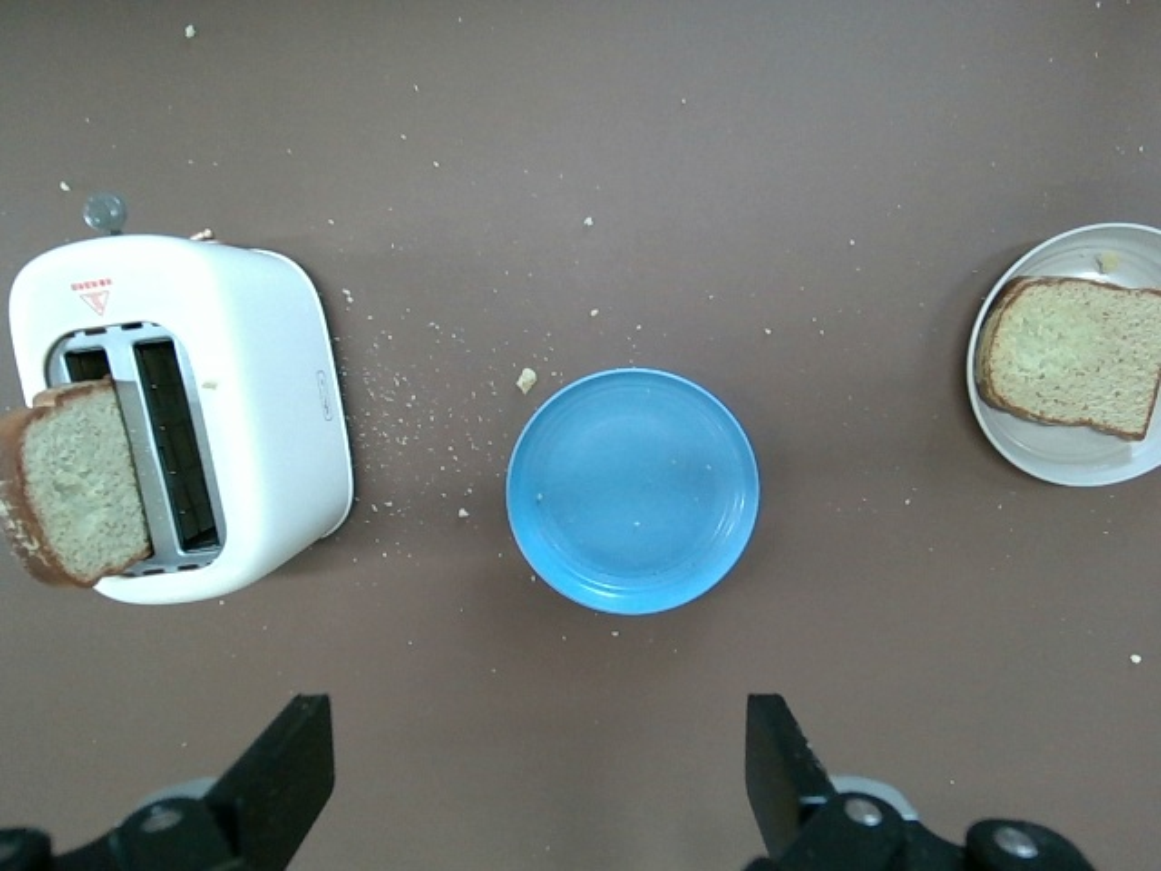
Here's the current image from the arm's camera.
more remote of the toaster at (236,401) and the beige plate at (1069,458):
beige plate
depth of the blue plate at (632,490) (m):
0.57
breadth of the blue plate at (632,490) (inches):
8
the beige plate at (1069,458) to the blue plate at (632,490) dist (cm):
35
